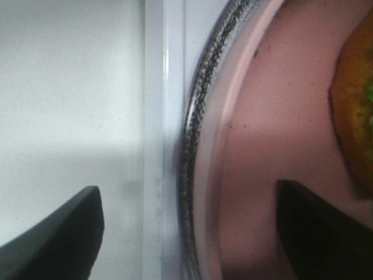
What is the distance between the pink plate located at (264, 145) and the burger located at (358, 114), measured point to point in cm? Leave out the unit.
4

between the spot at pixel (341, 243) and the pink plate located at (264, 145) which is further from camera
pink plate located at (264, 145)

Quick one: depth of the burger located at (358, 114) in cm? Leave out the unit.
12

